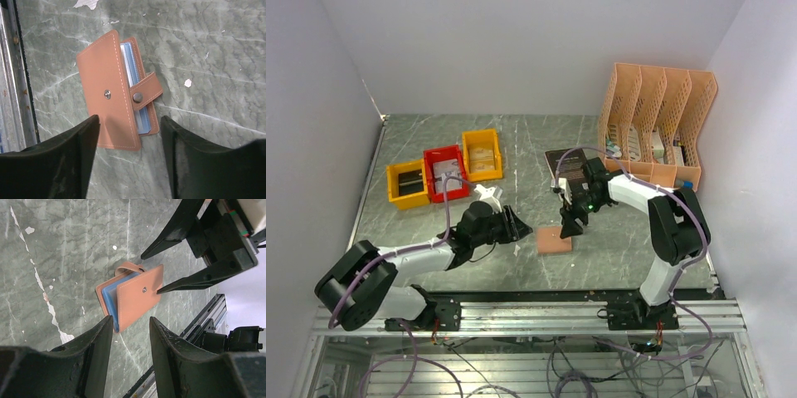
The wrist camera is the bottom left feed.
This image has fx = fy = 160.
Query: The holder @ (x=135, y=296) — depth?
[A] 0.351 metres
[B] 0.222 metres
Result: [B] 0.222 metres
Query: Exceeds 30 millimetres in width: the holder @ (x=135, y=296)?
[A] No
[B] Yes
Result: [B] Yes
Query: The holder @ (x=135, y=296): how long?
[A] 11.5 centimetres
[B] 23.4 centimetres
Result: [A] 11.5 centimetres
